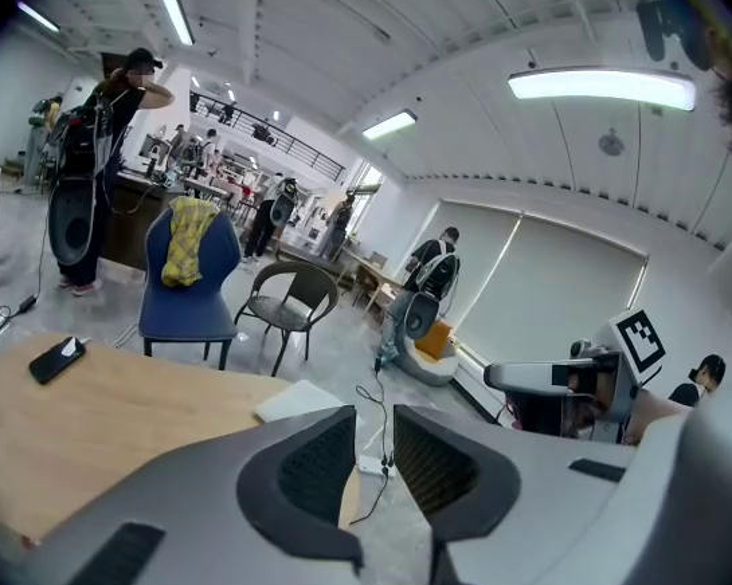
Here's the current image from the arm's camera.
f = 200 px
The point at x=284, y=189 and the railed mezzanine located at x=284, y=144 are 2.64m apart.
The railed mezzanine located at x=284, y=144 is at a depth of 4.05m.
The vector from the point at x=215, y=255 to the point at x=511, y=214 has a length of 3.33m.
